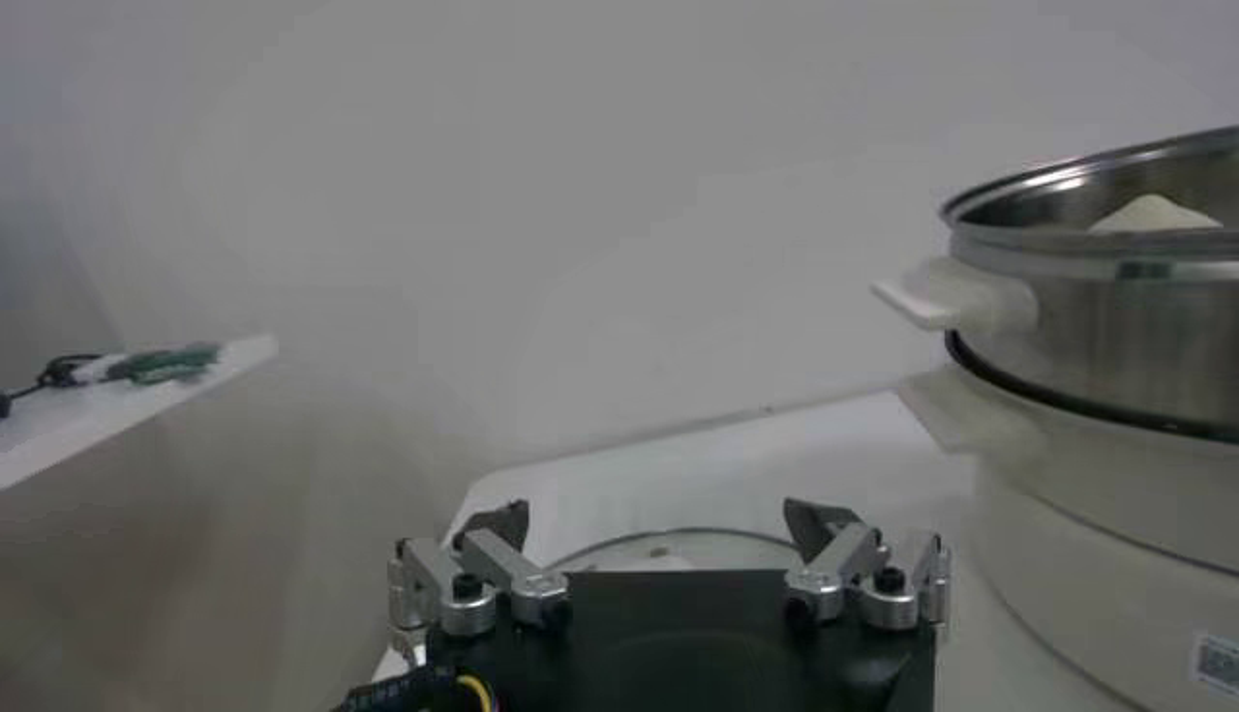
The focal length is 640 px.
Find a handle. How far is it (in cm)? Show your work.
Location: (943, 295)
Endpoints: (873, 291), (1034, 297)
Apparent size = sqrt((1034 - 873)**2 + (297 - 291)**2) = 161 px
Physical size ~ 7.5 cm
Distance = focal length * physical size / apparent size = 640 * 7.5 / 161 = 29.8 cm
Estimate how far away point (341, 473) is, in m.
0.694
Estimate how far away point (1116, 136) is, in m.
0.592
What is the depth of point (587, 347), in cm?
65.7
